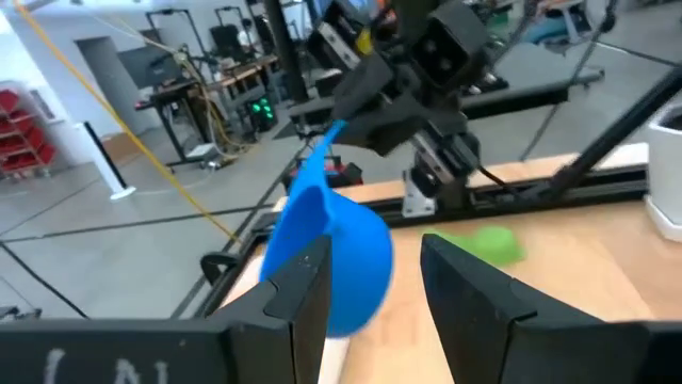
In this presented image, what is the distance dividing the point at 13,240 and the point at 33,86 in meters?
2.57

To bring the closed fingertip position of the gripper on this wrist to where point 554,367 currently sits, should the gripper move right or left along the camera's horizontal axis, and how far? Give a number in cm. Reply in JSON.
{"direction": "right", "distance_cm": 1.9}

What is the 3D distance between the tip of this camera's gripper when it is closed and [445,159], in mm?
211

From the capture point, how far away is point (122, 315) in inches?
77.61

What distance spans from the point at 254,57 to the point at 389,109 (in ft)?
18.09

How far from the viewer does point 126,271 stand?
242.1cm

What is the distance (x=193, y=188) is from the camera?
3600 millimetres

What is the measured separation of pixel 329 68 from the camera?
0.32m

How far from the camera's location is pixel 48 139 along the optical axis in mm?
5093

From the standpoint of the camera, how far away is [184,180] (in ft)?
12.78

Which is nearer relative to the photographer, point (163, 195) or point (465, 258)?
point (465, 258)

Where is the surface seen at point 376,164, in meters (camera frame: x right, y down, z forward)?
(0.255, -0.239, 2.692)

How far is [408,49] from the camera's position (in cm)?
27.5

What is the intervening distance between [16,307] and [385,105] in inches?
117.58

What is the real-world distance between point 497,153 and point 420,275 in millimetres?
2292

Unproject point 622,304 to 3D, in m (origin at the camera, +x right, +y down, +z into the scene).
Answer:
(0.292, 0.114, 0.357)

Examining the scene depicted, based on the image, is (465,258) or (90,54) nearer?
(465,258)

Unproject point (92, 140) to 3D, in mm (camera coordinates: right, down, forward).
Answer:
(-2776, -610, 3766)

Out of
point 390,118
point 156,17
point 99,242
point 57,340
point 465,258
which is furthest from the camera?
point 156,17

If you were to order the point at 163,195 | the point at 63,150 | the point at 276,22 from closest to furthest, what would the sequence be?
the point at 276,22, the point at 163,195, the point at 63,150

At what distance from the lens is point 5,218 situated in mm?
4053

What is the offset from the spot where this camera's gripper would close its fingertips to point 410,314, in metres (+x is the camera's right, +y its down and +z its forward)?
(0.071, 0.125, 0.310)

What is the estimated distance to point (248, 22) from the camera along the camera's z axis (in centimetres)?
523.9

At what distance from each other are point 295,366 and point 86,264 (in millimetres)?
3337

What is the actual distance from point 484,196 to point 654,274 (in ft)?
0.77

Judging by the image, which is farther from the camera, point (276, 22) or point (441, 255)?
point (276, 22)

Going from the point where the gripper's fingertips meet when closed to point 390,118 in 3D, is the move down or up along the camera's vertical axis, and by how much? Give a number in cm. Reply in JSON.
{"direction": "up", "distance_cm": 7.7}
